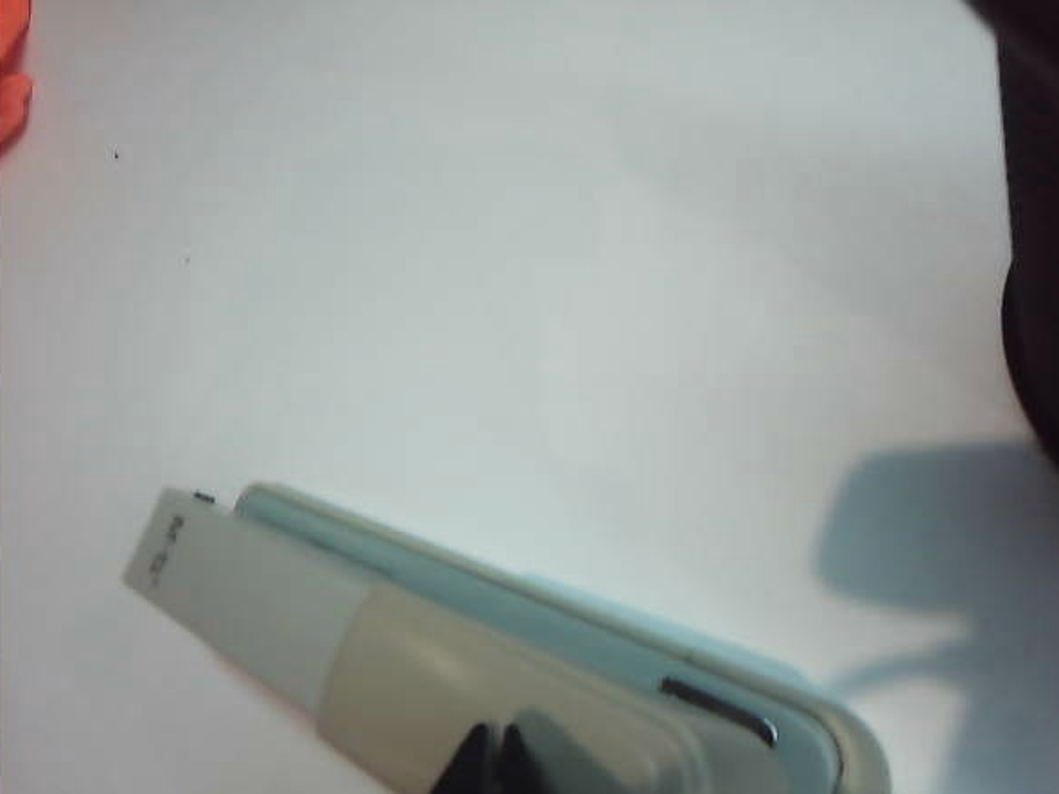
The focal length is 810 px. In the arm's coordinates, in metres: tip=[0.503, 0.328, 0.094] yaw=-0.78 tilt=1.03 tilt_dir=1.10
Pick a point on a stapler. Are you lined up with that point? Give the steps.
Stapler: at (530, 683)
Going straight down, the gripper lands at: (530, 748)
Gap right in the picture ≈ -0.001 m
Gap up in the picture ≈ 0.007 m
Picture right, in the arm's axes = (cos(yaw), sin(yaw)) = (cos(-0.78), sin(-0.78)) = (0.711, -0.703)
Picture up, in the arm's axes = (-sin(yaw), cos(yaw)) = (0.703, 0.711)
Move = gap right × picture right + gap up × picture up = -0.001 × (0.711, -0.703) + 0.007 × (0.703, 0.711) = (0.004, 0.006) m
Goal = tip + move = (0.503, 0.328) + (0.004, 0.006) = (0.507, 0.334) m
Distance to move = √(0.004² + 0.006²) = 0.007 m
Lined up (within 0.02 m)? 0.007 < 0.02, so yes
